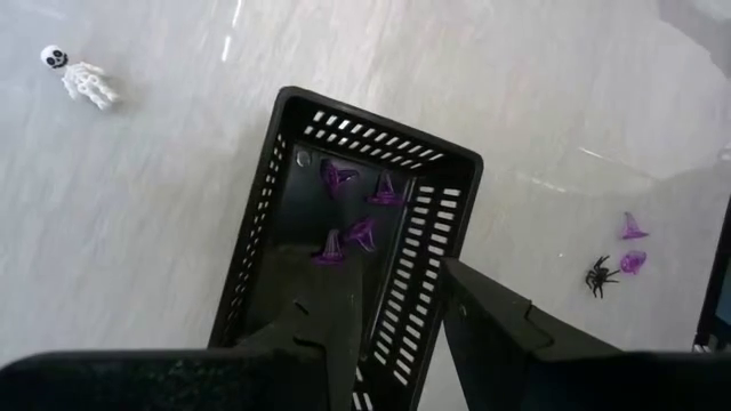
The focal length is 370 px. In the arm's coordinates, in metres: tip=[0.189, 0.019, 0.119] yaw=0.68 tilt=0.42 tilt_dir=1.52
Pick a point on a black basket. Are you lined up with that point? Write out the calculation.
Black basket: pixel (343, 239)
Spot straight below the gripper: (329, 231)
Gap right in the image ≈ 0.008 m
Gap up in the image ≈ -0.004 m
Image right, in the arm's axes = (cos(yaw), sin(yaw)) = (cos(0.68), sin(0.68)) = (0.778, 0.629)
Image up, in the arm's axes = (-sin(yaw), cos(yaw)) = (-0.629, 0.778)
Move = gap right × image right + gap up × image up = 0.008 × (0.778, 0.629) + (-0.004) × (-0.629, 0.778) = (0.009, 0.002) m
Goal = tip + move = (0.189, 0.019) + (0.009, 0.002) = (0.198, 0.021) m
Length of the move = √(0.009² + 0.002²) = 0.009 m
Lined up (within 0.02 m)? 0.009 < 0.02, so yes
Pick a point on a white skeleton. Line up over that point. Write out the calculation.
White skeleton: pixel (80, 78)
Spot straight below the gripper: (329, 231)
Gap right in the image ≈ -0.125 m
Gap up in the image ≈ 0.081 m
Image right, in the arm's axes = (cos(yaw), sin(yaw)) = (cos(0.68), sin(0.68)) = (0.778, 0.629)
Image up, in the arm's axes = (-sin(yaw), cos(yaw)) = (-0.629, 0.778)
Move = gap right × image right + gap up × image up = -0.125 × (0.778, 0.629) + 0.081 × (-0.629, 0.778) = (-0.148, -0.016) m
Goal = tip + move = (0.189, 0.019) + (-0.148, -0.016) = (0.041, 0.003) m
Length of the move = √((-0.148)² + (-0.016)²) = 0.149 m
Lined up before the move (within 0.02 m)? 0.149 ≥ 0.02, so no
